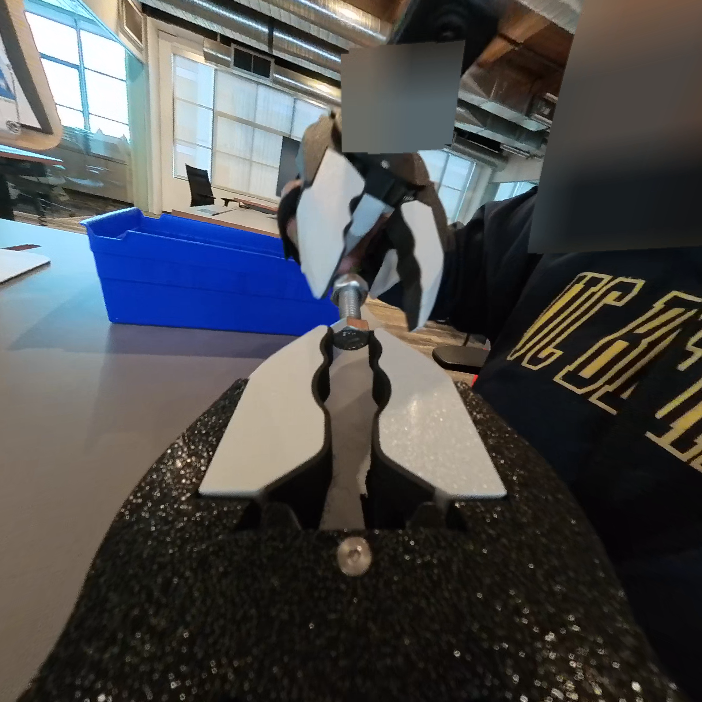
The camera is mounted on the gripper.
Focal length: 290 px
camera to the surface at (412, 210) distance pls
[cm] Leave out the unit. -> 18.1
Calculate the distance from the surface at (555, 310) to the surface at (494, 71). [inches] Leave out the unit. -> 210.8
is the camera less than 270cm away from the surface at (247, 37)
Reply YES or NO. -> NO
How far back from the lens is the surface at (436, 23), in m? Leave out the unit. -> 0.147
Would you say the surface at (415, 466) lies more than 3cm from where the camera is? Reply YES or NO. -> YES
